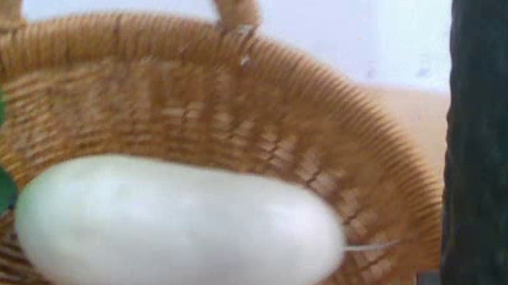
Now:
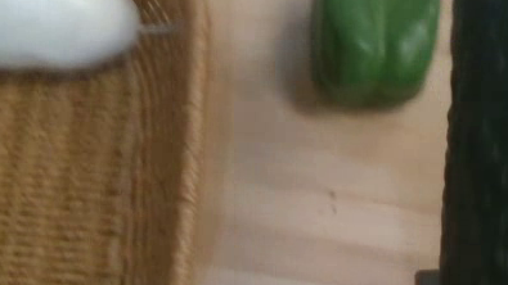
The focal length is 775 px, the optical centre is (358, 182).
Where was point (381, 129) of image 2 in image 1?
out of view
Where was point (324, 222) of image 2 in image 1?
out of view
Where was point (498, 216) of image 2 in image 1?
moved
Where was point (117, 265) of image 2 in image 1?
out of view
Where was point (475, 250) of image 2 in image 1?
moved
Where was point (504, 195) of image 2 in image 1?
moved
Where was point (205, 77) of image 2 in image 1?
out of view
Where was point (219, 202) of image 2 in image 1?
out of view
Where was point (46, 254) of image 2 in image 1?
out of view
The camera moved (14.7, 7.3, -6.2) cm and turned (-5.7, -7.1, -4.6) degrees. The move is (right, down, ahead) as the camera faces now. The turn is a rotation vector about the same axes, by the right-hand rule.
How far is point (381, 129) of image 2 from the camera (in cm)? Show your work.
Same point in image 1: out of view, so can't triangulate
Depth by eye ≈ 42.0 cm
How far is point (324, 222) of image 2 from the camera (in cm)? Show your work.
Same point in image 1: out of view, so can't triangulate
Depth by eye ≈ 40.2 cm
